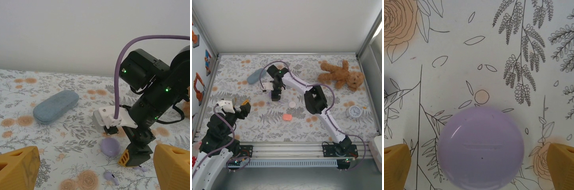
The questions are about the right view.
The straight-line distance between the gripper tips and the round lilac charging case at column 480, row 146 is 0.012 meters.
